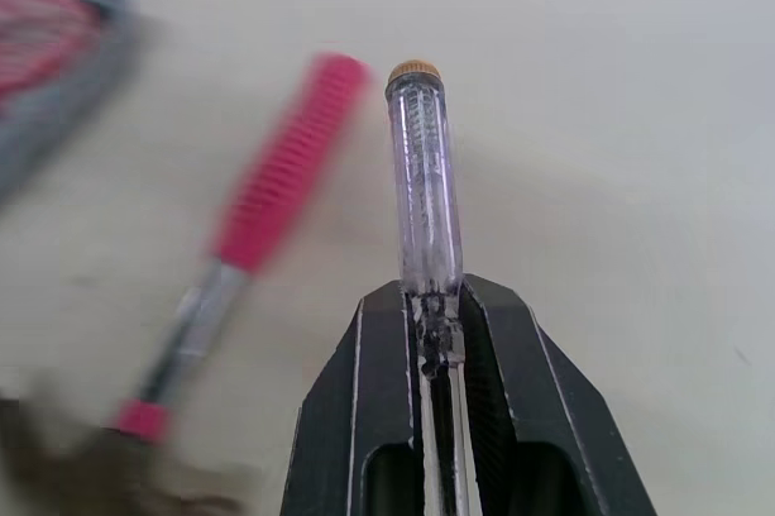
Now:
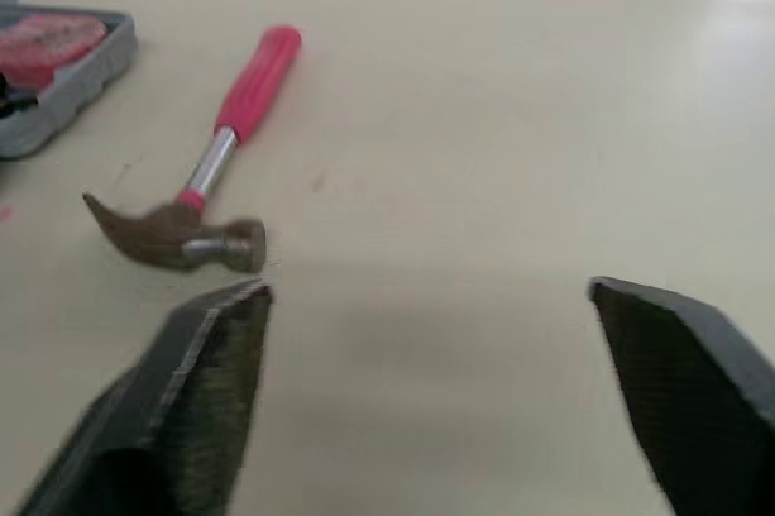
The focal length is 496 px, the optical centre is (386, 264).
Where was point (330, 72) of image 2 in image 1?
[399, 147]
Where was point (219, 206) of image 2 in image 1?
[195, 410]
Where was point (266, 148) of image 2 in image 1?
[282, 293]
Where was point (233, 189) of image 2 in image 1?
[221, 374]
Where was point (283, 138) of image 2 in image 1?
[311, 276]
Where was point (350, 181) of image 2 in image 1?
hidden
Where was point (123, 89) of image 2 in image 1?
[109, 120]
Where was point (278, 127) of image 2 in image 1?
[307, 251]
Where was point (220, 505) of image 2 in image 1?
on the gripper
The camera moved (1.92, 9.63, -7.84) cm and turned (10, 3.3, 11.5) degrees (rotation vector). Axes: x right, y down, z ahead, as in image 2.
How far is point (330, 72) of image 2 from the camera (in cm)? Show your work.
Same point in image 1: (399, 147)
Lens distortion: small
Corrected for the turn = (399, 147) rotated by (-10, -3.3, -11.5) degrees = (356, 238)
Shift in y = 238 - 72 = 166 px
Pixels from centre = 238 - 264 = -26 px
Depth = (focal length · move down - pixels from centre · move ahead) / shift = (496 · 9.63 - (-26) · (-7.84)) / 166 = (4776.48 - 203.84) / 166 = 4572.64 / 166 = 27.5 cm
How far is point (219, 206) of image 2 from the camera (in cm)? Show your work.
Same point in image 1: (195, 410)
Lens distortion: small
Corrected for the turn = (195, 410) rotated by (-10, -3.3, -11.5) degrees = (191, 558)
Shift in y = 558 - 206 = 352 px
Pixels from centre = 558 - 264 = 294 px
Depth = (focal length · move down - pixels from centre · move ahead) / shift = (496 · 9.63 - 294 · (-7.84)) / 352 = (4776.48 - (-2304.96)) / 352 = 7081.44 / 352 = 20.1 cm
